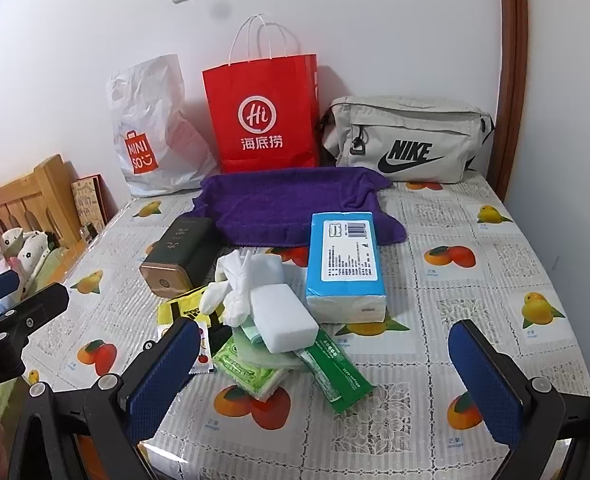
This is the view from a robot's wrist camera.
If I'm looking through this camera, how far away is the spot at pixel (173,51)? 61.1 centimeters
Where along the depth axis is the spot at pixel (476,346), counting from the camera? 7.8 centimeters
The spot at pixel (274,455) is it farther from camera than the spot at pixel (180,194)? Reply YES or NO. NO
